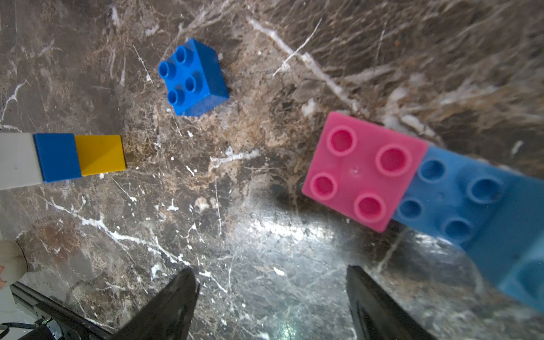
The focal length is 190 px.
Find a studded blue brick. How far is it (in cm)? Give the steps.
Pixel: (191, 74)
Edge pixels: (166, 86), (220, 69)
Apparent size = √((220 - 166)² + (86 - 69)²) = 57 px
Physical size ≈ 3.6 cm
Depth = focal length · physical size / apparent size = 190 · 3.6 / 57 = 12.0 cm
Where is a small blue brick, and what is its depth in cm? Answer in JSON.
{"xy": [55, 145], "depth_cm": 13.5}
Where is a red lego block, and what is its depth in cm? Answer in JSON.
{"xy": [367, 158], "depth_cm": 6.4}
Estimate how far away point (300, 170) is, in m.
0.12
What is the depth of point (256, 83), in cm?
11.8
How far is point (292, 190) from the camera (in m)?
0.12
